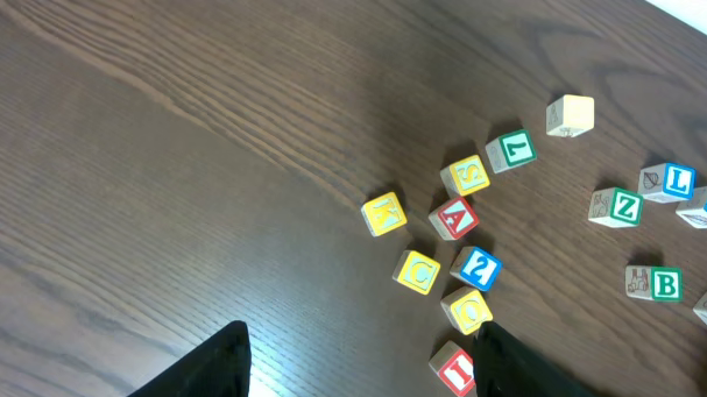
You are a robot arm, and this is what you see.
For the fingertips to be even with the yellowish block at (464,304), the arm must advance 18.7 cm.
For the fingertips to be even with the yellowish cube at (570,114), the arm must advance 28.5 cm.
For the fingertips to be even with the yellow-faced block at (383,214), the arm must advance 22.3 cm.
Centering the tool tip on the yellowish block at (464,304) calls for a sideways translation of 9.1 cm right.
The horizontal offset in the image from the tool tip to the yellow-faced block at (383,214) is 2.2 cm right.
